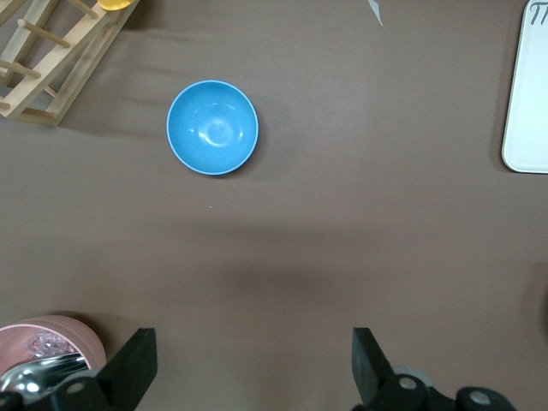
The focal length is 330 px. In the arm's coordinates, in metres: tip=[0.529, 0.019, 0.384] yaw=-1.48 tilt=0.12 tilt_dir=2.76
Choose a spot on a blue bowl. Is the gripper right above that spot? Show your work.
Blue bowl: pixel (211, 117)
Where the gripper would land: (283, 201)
Gap right in the picture ≈ -0.109 m
Gap up in the picture ≈ 0.135 m
Picture right, in the arm's axes = (cos(yaw), sin(yaw)) = (cos(-1.48), sin(-1.48)) = (0.091, -0.996)
Picture up, in the arm's axes = (-sin(yaw), cos(yaw)) = (0.996, 0.091)
Move = gap right * picture right + gap up * picture up = -0.109 * (0.091, -0.996) + 0.135 * (0.996, 0.091) = (0.125, 0.121) m
New position = tip + move = (0.529, 0.019) + (0.125, 0.121) = (0.654, 0.140) m
Length of the move = sqrt(0.125^2 + 0.121^2) = 0.174 m
Lined up (within 0.02 m)? 0.174 >= 0.02, so no
